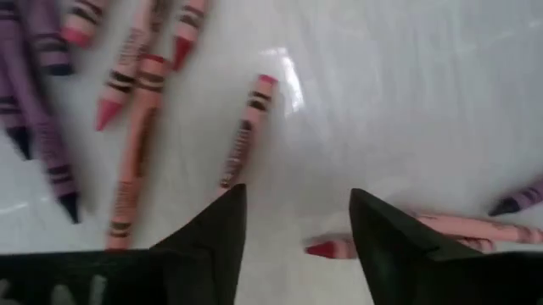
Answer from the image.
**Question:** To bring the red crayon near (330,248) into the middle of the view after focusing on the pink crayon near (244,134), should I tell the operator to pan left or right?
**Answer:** right

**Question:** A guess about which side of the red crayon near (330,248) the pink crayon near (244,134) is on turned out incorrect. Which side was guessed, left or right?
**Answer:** right

